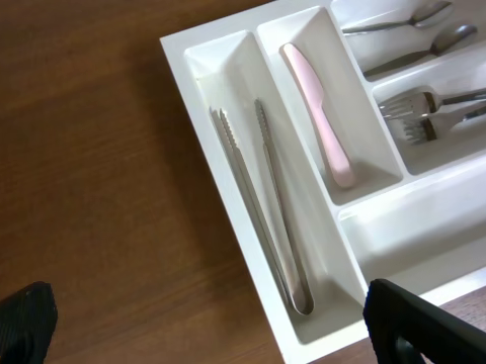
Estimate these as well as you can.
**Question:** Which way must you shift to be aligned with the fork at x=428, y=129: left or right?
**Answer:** right

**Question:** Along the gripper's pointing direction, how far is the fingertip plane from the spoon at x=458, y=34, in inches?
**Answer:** 13.5 inches

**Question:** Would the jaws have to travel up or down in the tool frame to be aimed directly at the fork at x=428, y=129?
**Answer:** down

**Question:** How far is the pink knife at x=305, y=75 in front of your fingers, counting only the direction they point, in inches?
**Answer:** 12.5 inches

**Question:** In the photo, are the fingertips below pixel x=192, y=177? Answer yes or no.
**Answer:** yes

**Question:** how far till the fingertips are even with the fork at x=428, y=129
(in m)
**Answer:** 0.289 meters

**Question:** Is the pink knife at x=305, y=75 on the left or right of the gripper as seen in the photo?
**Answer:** right

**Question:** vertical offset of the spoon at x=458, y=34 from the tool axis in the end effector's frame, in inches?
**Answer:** up 2.4 inches

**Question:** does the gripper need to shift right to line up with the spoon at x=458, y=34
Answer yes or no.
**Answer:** yes

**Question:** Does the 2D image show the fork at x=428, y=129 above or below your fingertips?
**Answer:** above

